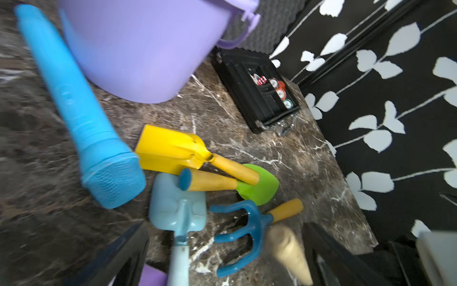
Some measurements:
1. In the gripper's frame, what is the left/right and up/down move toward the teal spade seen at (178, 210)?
5.2 cm left, 6.1 cm down
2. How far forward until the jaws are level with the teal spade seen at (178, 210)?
~6.5 cm
